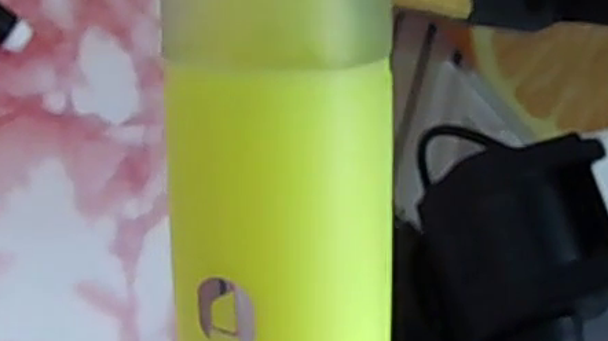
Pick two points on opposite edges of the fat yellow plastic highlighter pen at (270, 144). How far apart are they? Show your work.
Physical size ~ 1.4 cm
Edges: (167, 146), (392, 143)
Size in pixels = sqrt((392 - 167)**2 + (146 - 143)**2) = 225 px
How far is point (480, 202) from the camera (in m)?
0.359
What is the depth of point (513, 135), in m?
0.698
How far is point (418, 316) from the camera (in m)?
0.389
